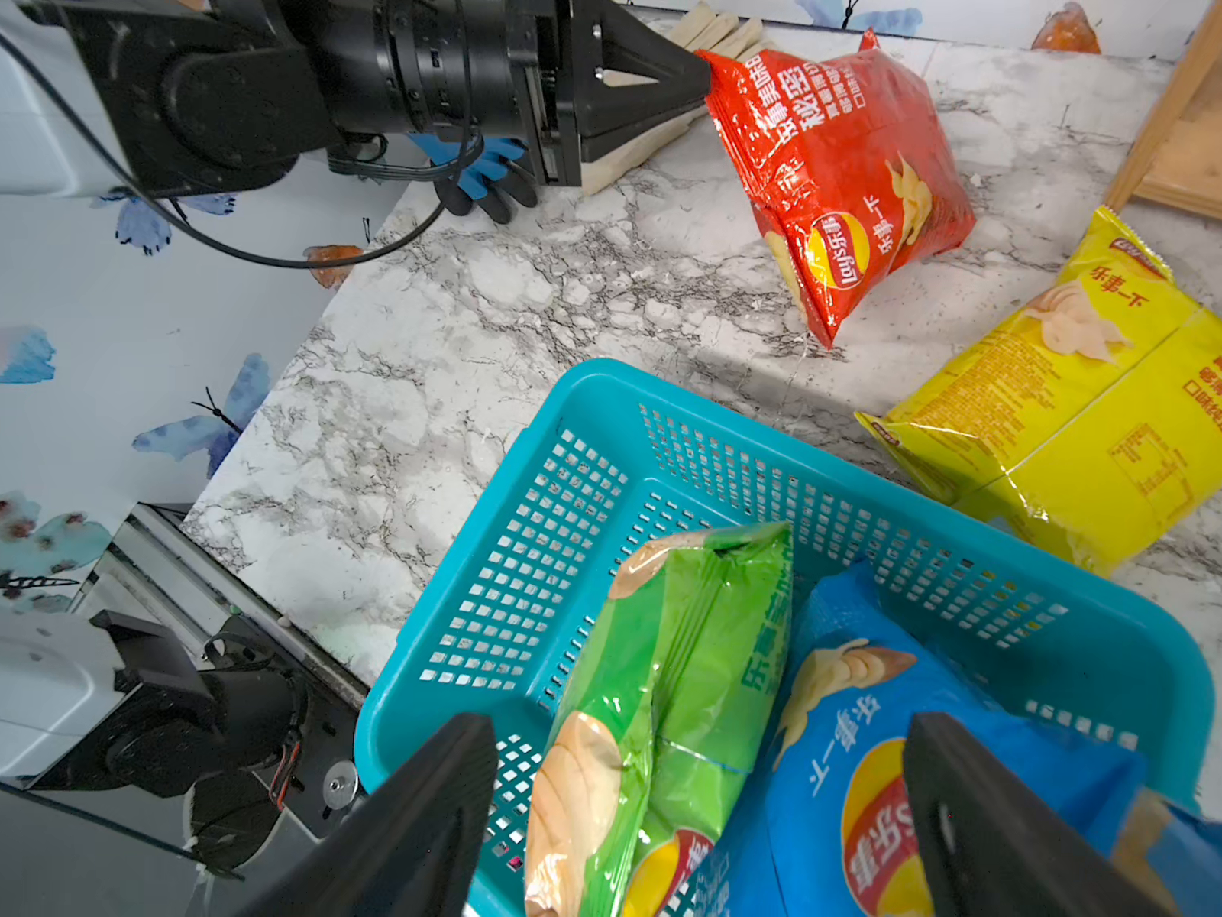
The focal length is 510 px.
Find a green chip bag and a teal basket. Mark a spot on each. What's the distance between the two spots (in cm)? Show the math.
Green chip bag: pixel (679, 670), depth ≈ 17.2 cm
Teal basket: pixel (633, 463), depth ≈ 39.1 cm
Gap across the image ≈ 7.2 cm
Depth gap = 39.1 − 17.2 = 21.9 cm
Distance = √(gap across the image² + depth gap²) = √(7.2² + 21.9²) = 23.1 cm
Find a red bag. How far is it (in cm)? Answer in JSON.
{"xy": [832, 131], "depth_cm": 26.3}
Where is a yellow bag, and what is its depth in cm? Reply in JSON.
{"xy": [1112, 403], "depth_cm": 28.4}
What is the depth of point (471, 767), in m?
0.088
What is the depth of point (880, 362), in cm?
39.5
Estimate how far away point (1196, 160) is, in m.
0.308
